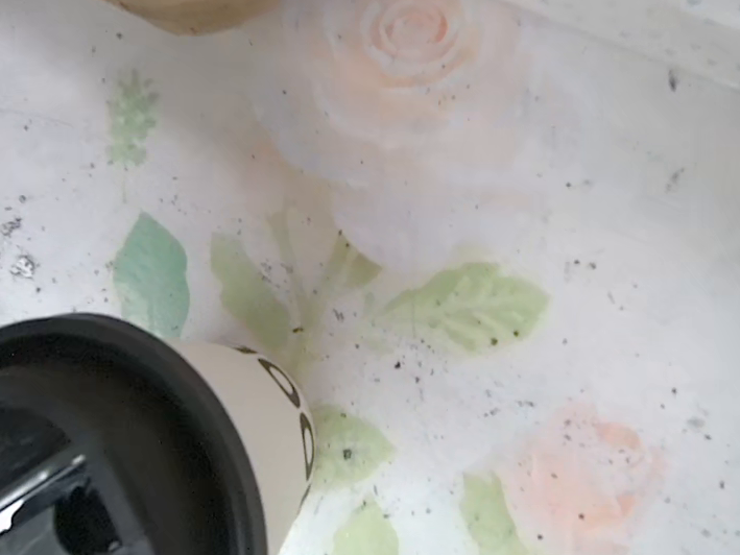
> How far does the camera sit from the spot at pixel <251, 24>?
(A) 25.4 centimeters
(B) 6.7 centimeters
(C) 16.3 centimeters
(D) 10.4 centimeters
(A) 25.4 centimeters
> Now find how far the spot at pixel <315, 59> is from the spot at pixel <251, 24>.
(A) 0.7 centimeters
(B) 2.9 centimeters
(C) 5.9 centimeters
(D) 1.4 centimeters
(B) 2.9 centimeters
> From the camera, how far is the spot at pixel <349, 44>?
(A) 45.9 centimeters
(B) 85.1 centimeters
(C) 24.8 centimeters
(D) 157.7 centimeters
(C) 24.8 centimeters
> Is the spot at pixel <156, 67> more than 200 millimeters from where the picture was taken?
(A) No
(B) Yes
(B) Yes
